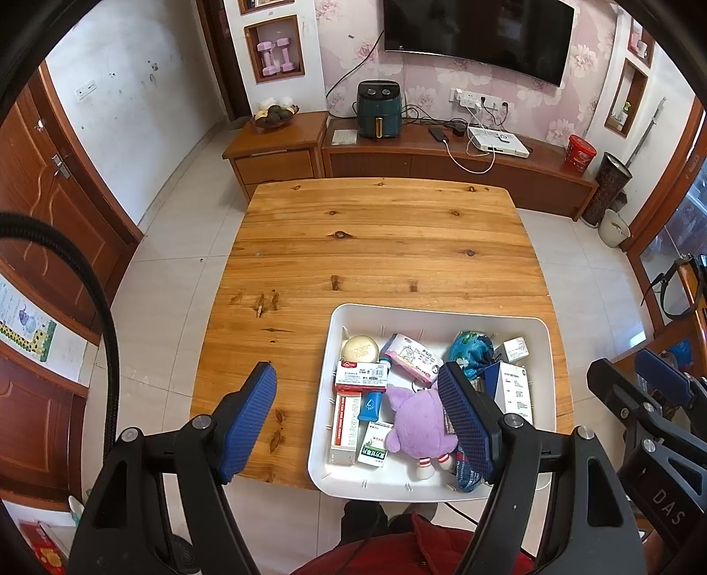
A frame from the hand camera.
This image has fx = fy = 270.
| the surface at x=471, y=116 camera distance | 48.5 inches |
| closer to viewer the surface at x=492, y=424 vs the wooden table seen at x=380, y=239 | the surface at x=492, y=424 |
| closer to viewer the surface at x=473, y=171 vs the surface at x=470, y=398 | the surface at x=470, y=398 |
